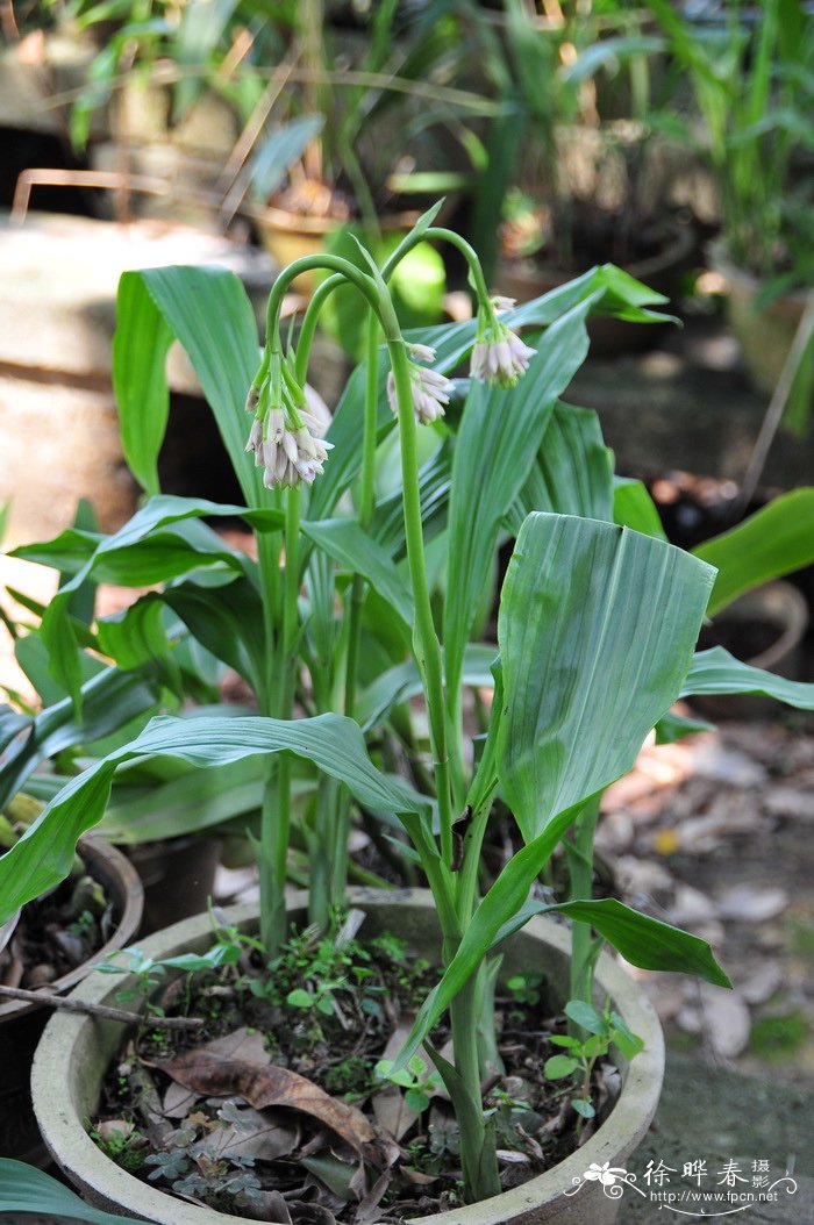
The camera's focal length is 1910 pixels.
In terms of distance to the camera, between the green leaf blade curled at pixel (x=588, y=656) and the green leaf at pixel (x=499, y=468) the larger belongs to the green leaf.
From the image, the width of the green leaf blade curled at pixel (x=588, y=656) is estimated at 9 cm.
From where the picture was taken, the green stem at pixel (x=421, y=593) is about 91 cm away.
